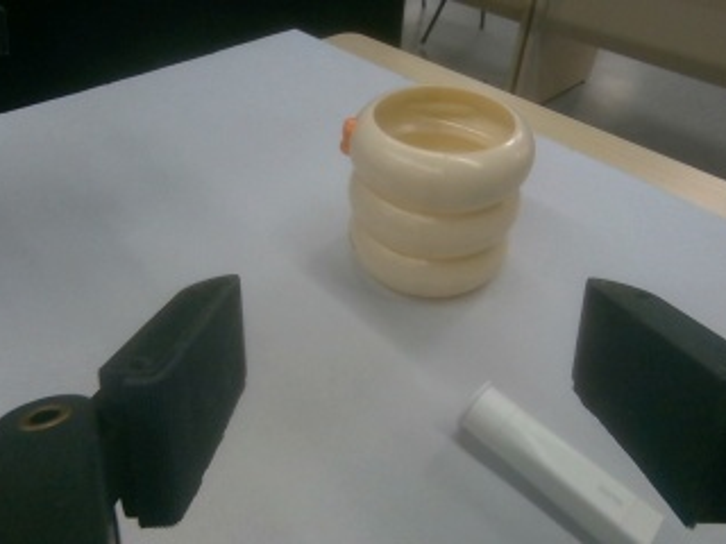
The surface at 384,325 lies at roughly 30 cm from the camera.
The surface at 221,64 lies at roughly 57 cm from the camera.
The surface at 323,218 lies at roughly 37 cm from the camera.
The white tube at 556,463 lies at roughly 21 cm from the camera.
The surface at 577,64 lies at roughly 211 cm from the camera.
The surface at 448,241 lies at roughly 27 cm from the camera.
